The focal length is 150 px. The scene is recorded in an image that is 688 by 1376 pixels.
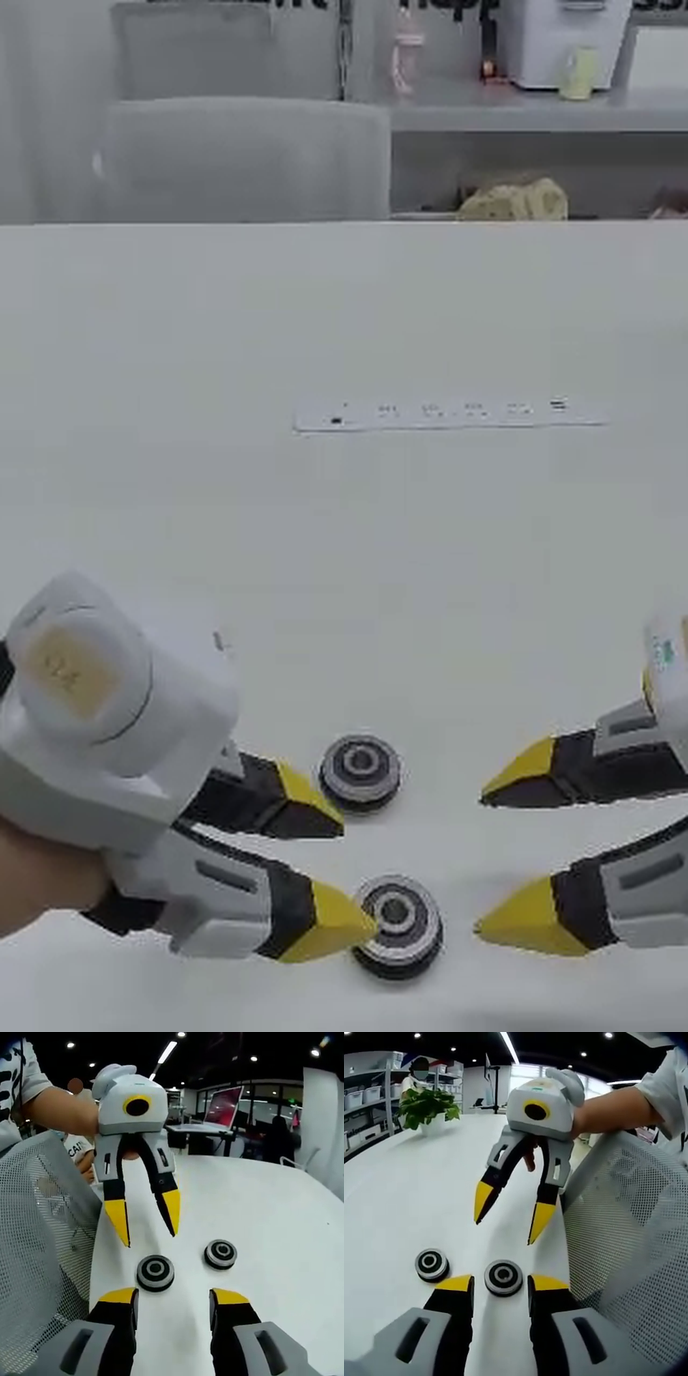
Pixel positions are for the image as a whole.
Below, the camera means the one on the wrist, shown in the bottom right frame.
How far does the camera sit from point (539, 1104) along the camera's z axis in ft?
0.400

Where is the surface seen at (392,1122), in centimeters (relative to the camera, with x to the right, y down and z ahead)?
(-192.7, -131.4, 153.8)

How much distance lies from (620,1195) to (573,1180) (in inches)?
5.17

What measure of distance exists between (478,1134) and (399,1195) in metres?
0.546

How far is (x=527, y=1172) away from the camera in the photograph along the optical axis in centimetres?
38.7

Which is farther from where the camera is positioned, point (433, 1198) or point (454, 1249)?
point (433, 1198)

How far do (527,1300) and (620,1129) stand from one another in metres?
0.330

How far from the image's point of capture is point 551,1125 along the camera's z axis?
14.4 centimetres

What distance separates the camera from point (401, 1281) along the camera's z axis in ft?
0.444

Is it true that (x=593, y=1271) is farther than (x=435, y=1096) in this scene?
No

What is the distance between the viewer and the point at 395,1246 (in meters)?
0.172

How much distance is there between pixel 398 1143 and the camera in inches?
24.43

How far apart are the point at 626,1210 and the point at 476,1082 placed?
5812 millimetres

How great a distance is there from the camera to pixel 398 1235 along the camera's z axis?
190 mm

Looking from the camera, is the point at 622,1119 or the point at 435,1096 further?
the point at 435,1096

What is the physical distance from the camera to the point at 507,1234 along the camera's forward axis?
22.2 cm

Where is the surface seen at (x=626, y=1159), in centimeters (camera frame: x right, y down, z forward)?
(18.6, -7.4, 19.7)

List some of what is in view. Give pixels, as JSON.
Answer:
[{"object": "dark rubber ring", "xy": [518, 1278]}]
